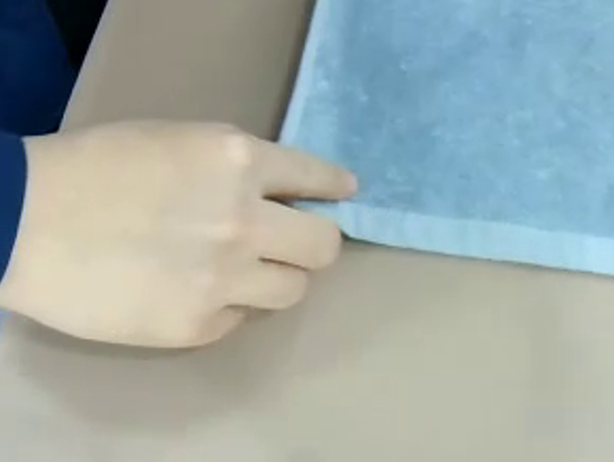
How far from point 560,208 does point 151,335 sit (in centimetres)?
19.8

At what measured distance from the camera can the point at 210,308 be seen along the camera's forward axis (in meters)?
0.309

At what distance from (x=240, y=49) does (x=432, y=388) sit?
0.209 metres

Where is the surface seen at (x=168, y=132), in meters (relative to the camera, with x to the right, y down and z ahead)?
(-0.054, -0.038, 0.296)

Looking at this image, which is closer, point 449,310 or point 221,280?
point 221,280

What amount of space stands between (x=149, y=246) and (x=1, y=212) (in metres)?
0.058

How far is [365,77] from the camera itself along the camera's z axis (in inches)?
15.57

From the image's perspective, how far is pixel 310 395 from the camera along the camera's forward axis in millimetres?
342

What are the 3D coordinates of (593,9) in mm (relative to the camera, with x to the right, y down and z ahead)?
(155, -125, 394)

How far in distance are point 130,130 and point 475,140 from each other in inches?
6.77

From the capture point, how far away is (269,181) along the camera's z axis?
0.308 metres

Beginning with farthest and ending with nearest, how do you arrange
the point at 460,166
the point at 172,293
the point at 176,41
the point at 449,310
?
1. the point at 176,41
2. the point at 460,166
3. the point at 449,310
4. the point at 172,293

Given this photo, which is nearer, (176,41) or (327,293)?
(327,293)

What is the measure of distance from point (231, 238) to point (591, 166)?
184 millimetres

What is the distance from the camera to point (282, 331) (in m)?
0.354

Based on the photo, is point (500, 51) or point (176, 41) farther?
point (176, 41)

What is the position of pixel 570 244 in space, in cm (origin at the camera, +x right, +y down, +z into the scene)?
(12.4, 0.6, 34.8)

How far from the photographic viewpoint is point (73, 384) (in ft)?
1.183

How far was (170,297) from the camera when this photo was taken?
29.7 centimetres

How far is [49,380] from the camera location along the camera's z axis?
363mm

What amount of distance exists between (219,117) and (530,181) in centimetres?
16.3

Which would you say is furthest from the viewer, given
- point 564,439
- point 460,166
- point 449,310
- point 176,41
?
point 176,41

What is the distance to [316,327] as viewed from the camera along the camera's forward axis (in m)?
0.353
